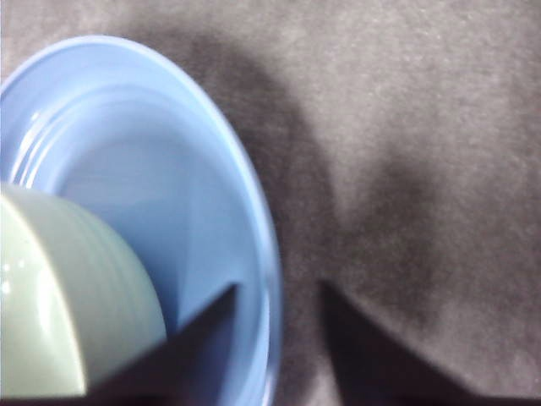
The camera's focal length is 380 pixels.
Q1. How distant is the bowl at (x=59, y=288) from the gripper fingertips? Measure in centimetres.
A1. about 6.8 centimetres

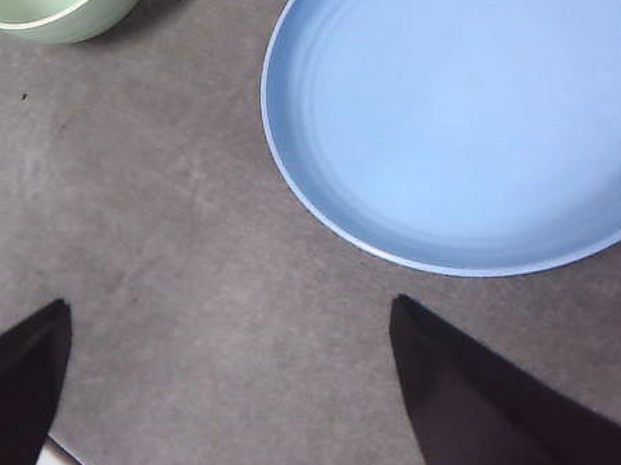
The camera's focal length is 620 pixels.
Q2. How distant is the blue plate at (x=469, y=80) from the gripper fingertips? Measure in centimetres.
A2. about 23.6 centimetres

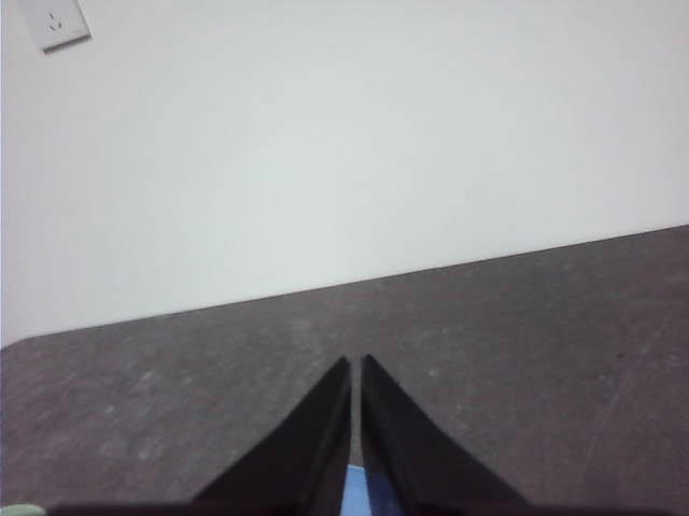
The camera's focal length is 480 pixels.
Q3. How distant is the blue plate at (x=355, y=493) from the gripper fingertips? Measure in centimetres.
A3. about 31.4 centimetres

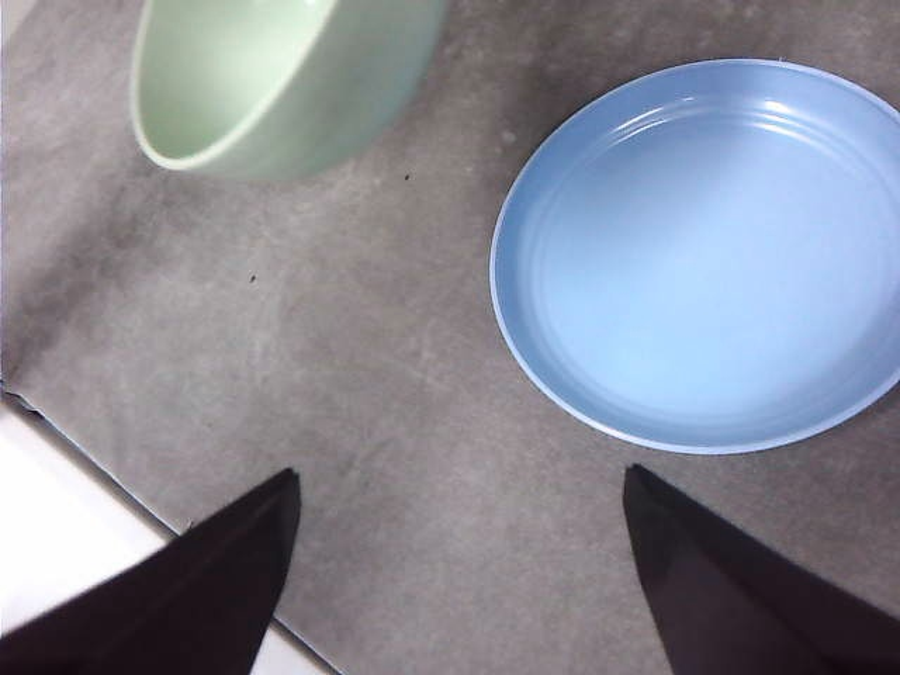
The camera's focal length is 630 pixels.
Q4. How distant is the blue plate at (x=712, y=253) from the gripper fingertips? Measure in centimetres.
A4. about 23.6 centimetres

